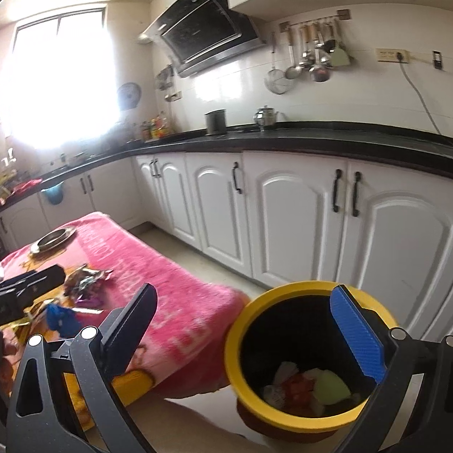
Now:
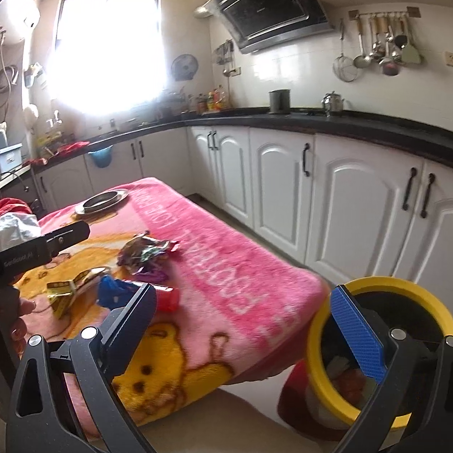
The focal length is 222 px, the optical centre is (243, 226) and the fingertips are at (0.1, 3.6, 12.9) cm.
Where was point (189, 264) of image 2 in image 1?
[120, 289]
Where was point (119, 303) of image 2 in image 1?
[63, 325]
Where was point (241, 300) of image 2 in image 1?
[159, 316]
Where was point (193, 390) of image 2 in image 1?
[122, 394]
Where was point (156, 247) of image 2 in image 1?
[92, 277]
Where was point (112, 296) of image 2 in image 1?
[57, 320]
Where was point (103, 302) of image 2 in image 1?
[52, 326]
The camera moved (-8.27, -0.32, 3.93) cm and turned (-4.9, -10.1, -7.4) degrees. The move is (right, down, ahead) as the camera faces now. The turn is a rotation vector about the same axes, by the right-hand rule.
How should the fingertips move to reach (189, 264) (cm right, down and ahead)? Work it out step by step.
Match in image 1: (120, 289)
Lens distortion: too large to triangulate
Depth by eye ≈ 34.9 cm
Right of the camera ≈ -8.8 cm
Down from the camera ≈ 6.1 cm
From the fingertips = (right, down, depth) − fingertips = (-8.8, 6.1, 34.9) − (0.1, 3.6, 12.9) = (-8.9, 2.5, 22.0) cm
Would closing now pinch that exact spot? no
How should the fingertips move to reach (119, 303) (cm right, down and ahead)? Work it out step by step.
Match in image 1: (63, 325)
Lens distortion: too large to triangulate
Depth by eye ≈ 23.6 cm
Right of the camera ≈ -15.8 cm
Down from the camera ≈ 9.6 cm
From the fingertips = (right, down, depth) − fingertips = (-15.8, 9.6, 23.6) − (0.1, 3.6, 12.9) = (-15.9, 6.0, 10.7) cm
Would closing now pinch that exact spot? no
